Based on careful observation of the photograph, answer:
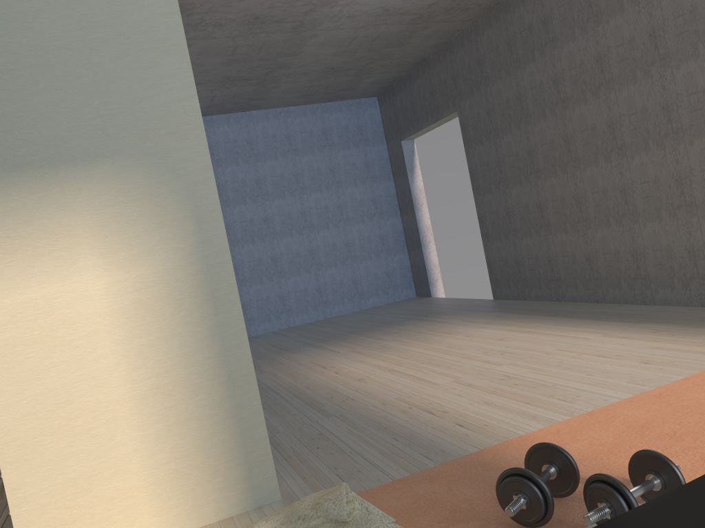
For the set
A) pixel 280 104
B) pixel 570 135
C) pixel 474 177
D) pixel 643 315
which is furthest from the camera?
pixel 280 104

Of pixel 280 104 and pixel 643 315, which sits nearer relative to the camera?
pixel 643 315

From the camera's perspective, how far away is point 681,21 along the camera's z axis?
3.90 m

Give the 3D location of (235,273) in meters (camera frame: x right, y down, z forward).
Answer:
(-1.44, 0.12, 7.53)

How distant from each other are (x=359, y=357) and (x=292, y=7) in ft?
9.07

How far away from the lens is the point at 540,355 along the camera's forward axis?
12.3 ft

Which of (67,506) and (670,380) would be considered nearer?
(67,506)

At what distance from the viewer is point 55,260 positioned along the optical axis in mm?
2084

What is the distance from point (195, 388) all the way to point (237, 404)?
0.16 m

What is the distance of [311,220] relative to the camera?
310 inches

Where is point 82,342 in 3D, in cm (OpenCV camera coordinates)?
(-93, 27, 210)

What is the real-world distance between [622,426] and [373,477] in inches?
38.7

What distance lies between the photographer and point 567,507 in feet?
5.99

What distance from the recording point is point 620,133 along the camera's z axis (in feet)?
14.9

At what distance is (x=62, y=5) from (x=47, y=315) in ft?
3.53

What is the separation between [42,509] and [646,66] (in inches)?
171

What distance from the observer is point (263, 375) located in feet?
16.1

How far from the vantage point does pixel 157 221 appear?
86.7 inches

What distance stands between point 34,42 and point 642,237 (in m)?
4.10

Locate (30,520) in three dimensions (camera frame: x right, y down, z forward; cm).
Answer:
(-107, 85, 203)

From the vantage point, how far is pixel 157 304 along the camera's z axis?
2193 mm

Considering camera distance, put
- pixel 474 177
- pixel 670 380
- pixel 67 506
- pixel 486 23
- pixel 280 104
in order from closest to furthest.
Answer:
pixel 67 506
pixel 670 380
pixel 486 23
pixel 474 177
pixel 280 104

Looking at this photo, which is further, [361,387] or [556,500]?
[361,387]
